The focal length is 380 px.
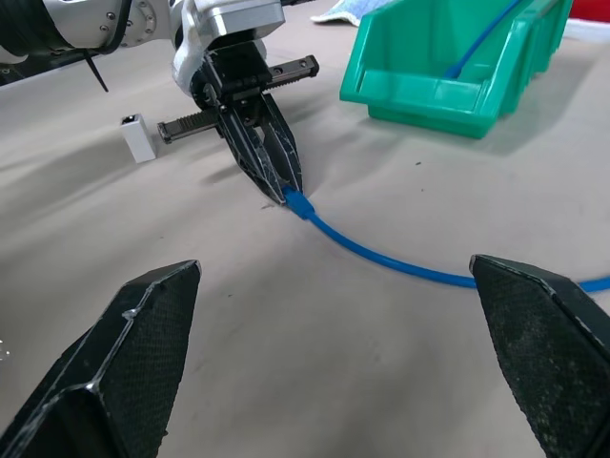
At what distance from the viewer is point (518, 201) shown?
205 millimetres

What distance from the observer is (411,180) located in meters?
0.235

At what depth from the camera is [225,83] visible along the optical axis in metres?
0.233

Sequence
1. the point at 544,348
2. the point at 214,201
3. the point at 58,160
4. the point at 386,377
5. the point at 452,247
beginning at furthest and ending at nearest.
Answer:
the point at 58,160 > the point at 214,201 > the point at 452,247 > the point at 386,377 > the point at 544,348

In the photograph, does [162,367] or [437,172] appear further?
[437,172]

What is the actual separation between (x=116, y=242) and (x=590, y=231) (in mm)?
261

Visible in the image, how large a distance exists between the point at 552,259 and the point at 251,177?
0.575 ft

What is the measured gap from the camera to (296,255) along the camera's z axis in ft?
0.657

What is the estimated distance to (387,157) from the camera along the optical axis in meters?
0.258

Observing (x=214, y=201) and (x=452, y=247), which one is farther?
(x=214, y=201)

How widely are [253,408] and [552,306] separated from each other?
0.107 m

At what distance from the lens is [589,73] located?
0.301 metres

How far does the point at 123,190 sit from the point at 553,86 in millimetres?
344

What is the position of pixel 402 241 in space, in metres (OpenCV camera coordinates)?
(0.053, 0.007, 0.196)

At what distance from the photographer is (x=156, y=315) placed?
74 millimetres

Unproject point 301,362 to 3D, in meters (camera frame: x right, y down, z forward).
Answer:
(0.001, 0.054, 0.152)

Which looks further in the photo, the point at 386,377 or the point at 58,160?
the point at 58,160

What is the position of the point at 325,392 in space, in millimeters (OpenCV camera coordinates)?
(10, 61, 141)

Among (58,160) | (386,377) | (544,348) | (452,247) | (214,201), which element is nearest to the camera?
(544,348)

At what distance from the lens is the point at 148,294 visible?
72 millimetres

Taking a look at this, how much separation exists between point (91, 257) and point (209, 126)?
0.118 m

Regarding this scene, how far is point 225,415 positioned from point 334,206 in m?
0.130

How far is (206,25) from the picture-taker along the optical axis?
0.683 ft
